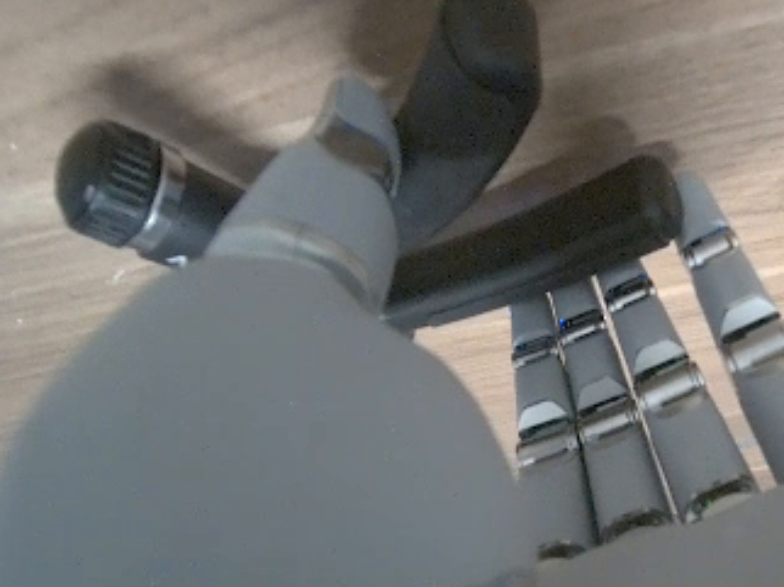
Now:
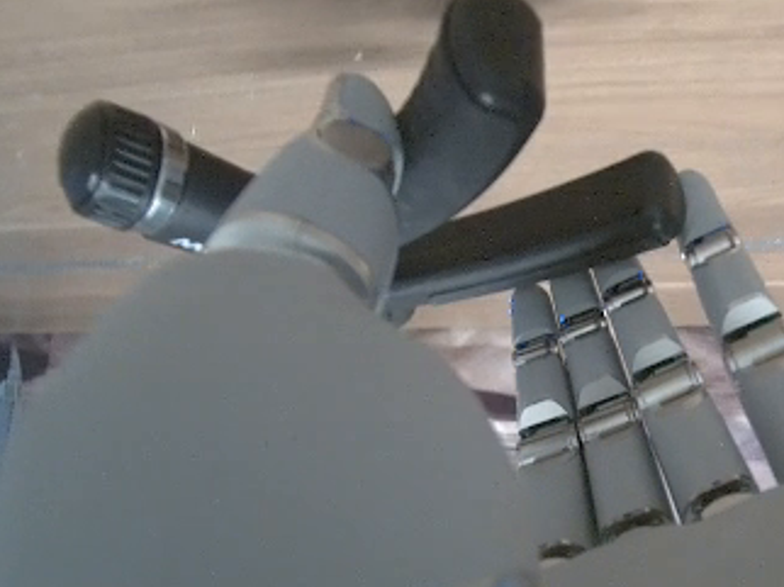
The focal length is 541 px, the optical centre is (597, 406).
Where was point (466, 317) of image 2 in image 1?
hidden
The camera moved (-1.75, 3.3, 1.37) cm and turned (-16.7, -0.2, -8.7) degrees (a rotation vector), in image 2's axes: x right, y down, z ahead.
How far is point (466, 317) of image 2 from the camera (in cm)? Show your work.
Same point in image 1: hidden, so can't triangulate
Estimated depth ≈ 67.1 cm
